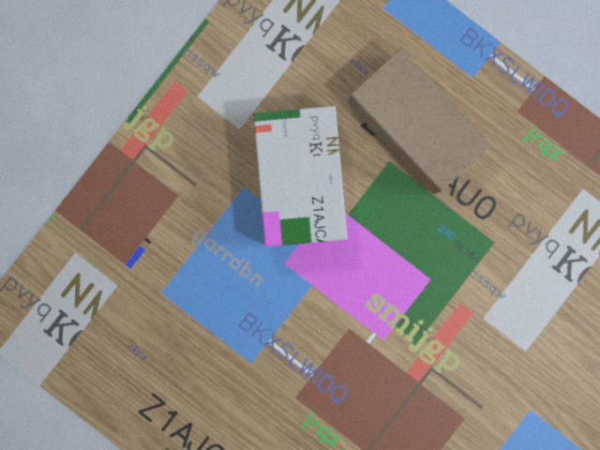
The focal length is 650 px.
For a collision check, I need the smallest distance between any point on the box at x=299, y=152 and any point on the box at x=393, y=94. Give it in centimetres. 1.2
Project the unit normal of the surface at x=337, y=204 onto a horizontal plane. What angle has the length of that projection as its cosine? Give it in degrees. 90
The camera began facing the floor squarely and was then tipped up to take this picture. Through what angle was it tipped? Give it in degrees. 1
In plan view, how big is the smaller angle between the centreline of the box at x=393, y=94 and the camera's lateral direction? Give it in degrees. 47
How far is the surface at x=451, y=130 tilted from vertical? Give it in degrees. 90
